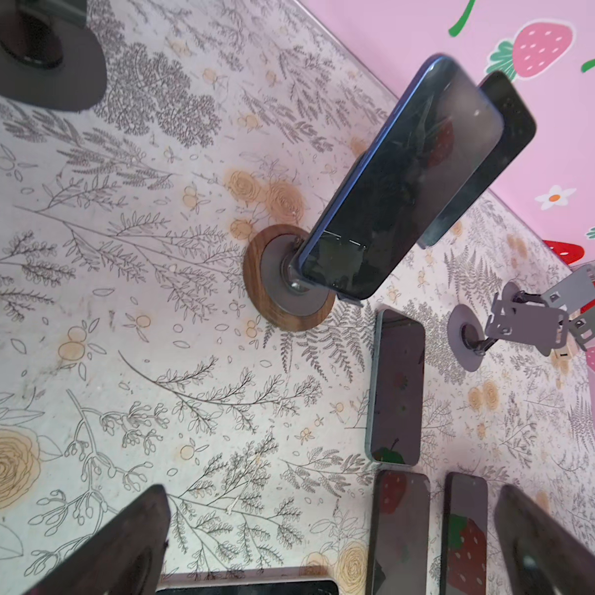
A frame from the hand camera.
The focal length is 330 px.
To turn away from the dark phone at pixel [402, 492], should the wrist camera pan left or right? left
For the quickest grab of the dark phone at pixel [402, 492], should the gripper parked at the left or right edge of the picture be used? right
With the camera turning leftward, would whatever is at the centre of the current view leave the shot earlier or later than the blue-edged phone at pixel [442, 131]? later
